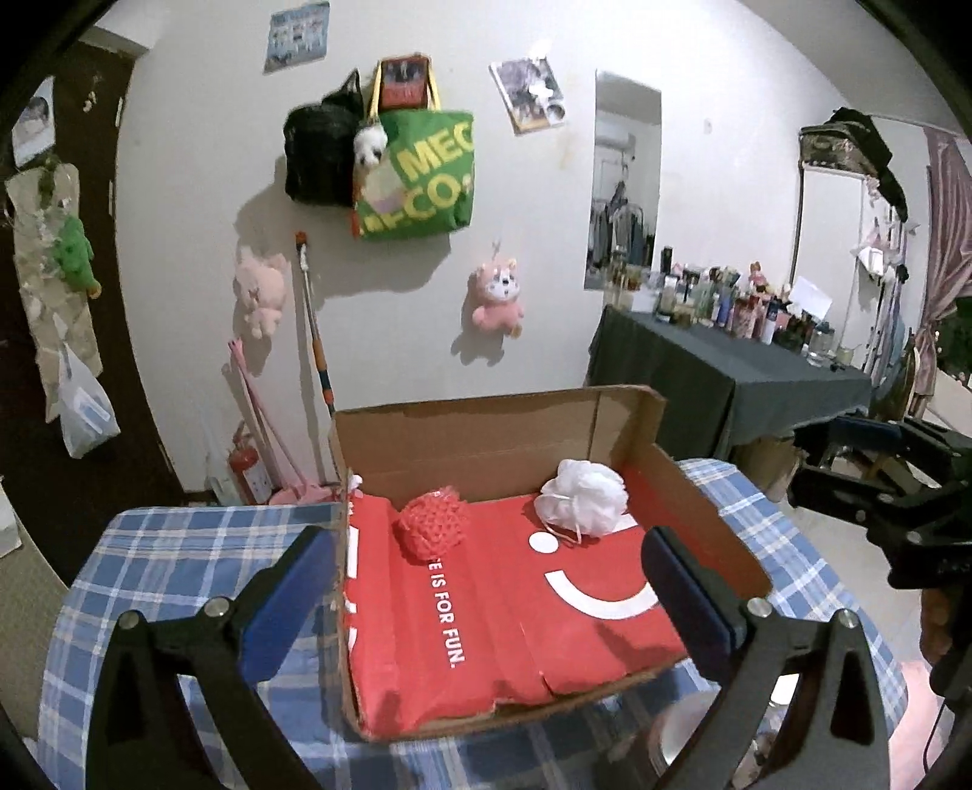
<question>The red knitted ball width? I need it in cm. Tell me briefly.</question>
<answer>7.8 cm</answer>
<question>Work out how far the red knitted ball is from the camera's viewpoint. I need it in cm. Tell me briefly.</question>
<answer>About 35.3 cm.</answer>
